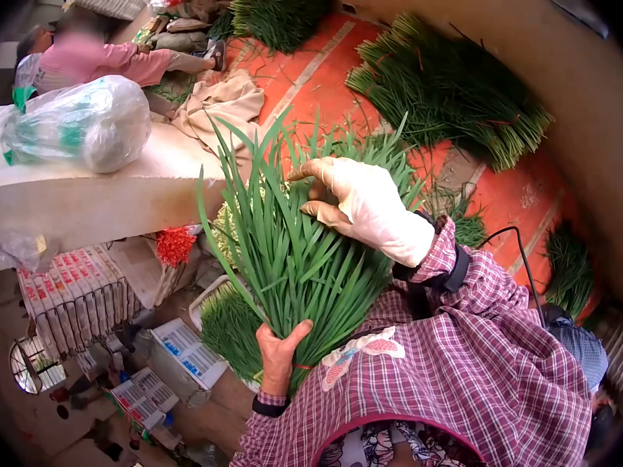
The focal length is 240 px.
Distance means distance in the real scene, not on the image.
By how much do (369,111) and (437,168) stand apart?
0.46 meters

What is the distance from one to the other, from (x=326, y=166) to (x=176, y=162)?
2.950ft

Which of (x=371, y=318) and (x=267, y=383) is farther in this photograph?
(x=371, y=318)

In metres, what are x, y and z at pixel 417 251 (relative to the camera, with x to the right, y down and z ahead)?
(0.110, 0.018, 0.231)

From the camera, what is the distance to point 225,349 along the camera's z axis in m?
1.11

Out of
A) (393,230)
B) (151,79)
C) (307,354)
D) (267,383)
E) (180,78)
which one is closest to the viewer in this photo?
(393,230)

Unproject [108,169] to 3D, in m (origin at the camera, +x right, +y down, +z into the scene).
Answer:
(-0.542, -0.175, 0.448)

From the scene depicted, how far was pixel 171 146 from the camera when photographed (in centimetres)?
95.8

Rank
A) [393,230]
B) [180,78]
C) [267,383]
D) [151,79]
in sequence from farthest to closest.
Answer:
1. [180,78]
2. [151,79]
3. [267,383]
4. [393,230]

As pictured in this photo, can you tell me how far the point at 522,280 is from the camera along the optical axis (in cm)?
104.4

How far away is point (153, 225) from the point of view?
2.686ft

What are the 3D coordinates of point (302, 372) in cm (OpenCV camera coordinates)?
(-1.5, 24.7, 37.2)

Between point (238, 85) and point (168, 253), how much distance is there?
102.7 centimetres

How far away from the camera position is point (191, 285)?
1621mm

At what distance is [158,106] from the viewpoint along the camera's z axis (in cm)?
136.8

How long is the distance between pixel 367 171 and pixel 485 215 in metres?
1.17

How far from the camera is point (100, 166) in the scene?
41.8cm

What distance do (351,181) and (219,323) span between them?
1.12 m

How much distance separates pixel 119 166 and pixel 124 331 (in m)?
1.72

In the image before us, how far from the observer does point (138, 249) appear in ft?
4.75

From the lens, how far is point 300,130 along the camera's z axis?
120.6 centimetres

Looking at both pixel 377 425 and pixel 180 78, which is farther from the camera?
pixel 180 78

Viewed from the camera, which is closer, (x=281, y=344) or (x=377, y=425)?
(x=377, y=425)
